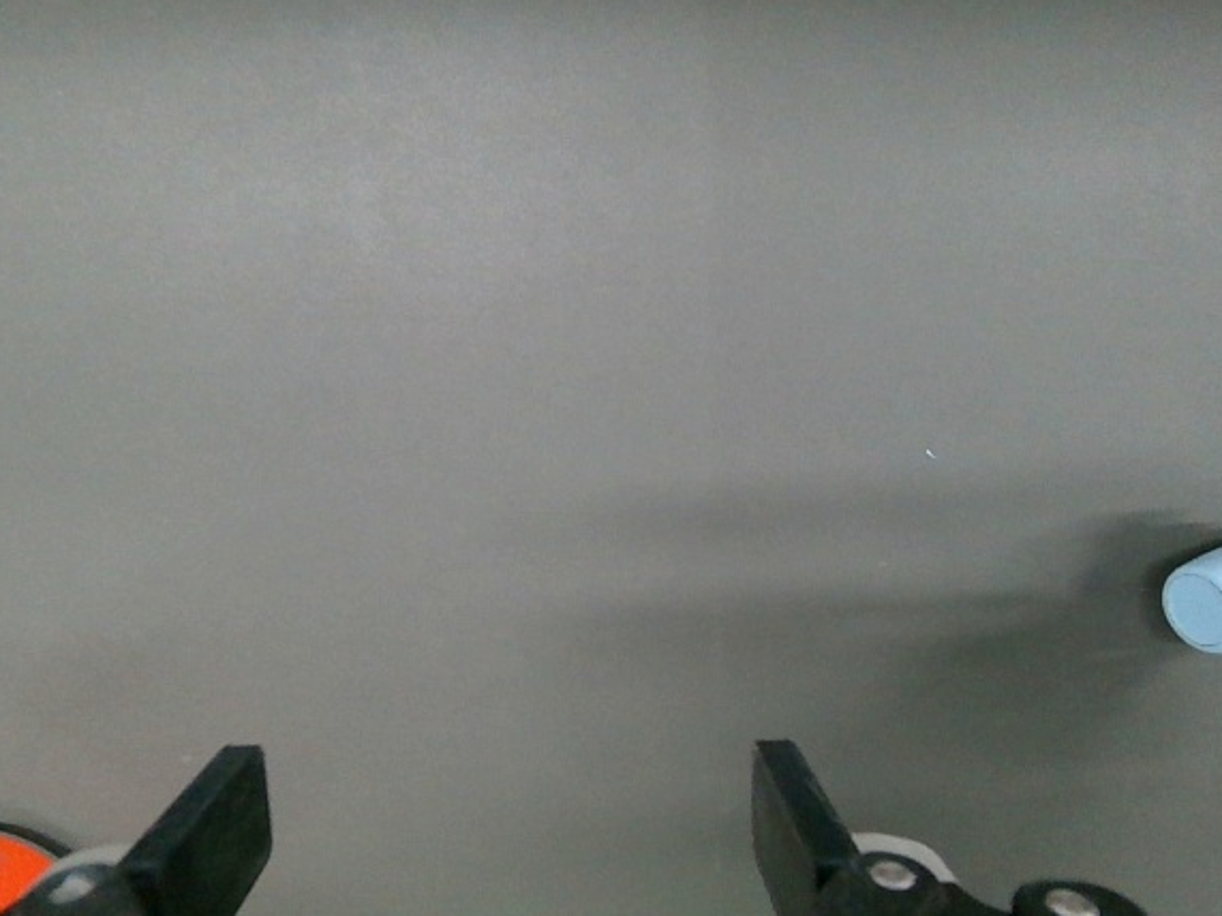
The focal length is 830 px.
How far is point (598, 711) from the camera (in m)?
0.573
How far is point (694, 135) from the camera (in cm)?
49.5
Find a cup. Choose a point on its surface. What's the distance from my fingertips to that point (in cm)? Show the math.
Where the fingertips would meet: at (513, 795), depth: about 16.4 cm
Cup: at (1205, 598), depth: about 49.7 cm
Ahead = object depth - fingertip depth = 49.7 - 16.4 = 33.3 cm
Right of the fingertips: about 39.8 cm
Down from the fingertips: about 0.8 cm
Distance = sqrt(ahead^2 + right^2 + down^2) = sqrt(33.3^2 + 39.8^2 + 0.8^2) = 51.9 cm
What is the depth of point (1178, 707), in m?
0.565
